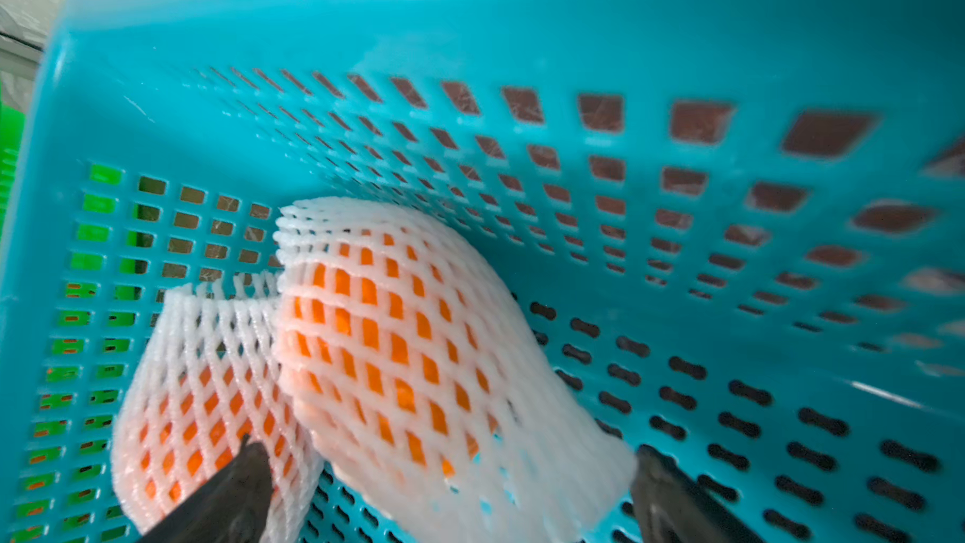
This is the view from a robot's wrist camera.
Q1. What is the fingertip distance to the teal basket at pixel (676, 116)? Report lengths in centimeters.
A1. 8.8 centimeters.

